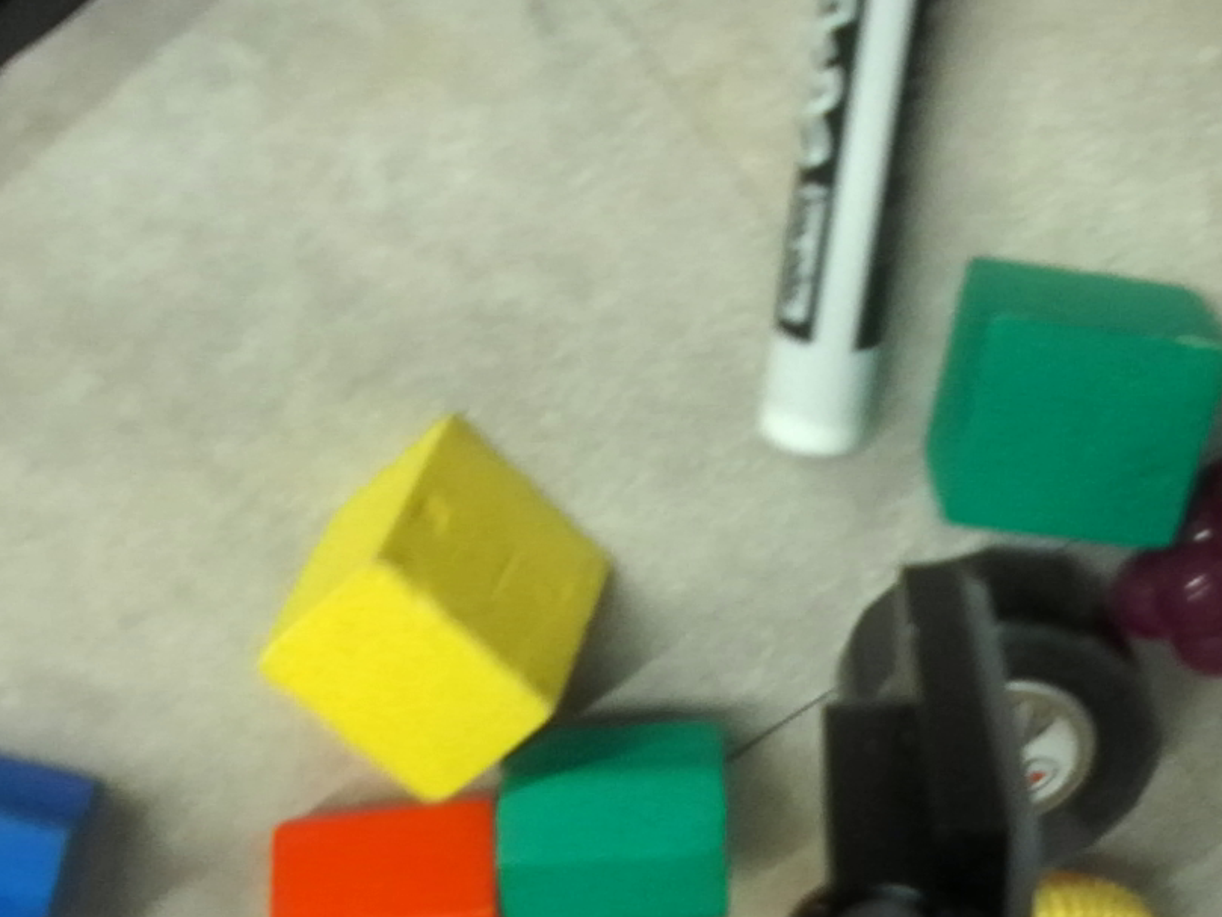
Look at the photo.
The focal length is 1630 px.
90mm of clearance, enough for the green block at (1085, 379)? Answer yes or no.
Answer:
Yes
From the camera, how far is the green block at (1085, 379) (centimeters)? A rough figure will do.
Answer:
26
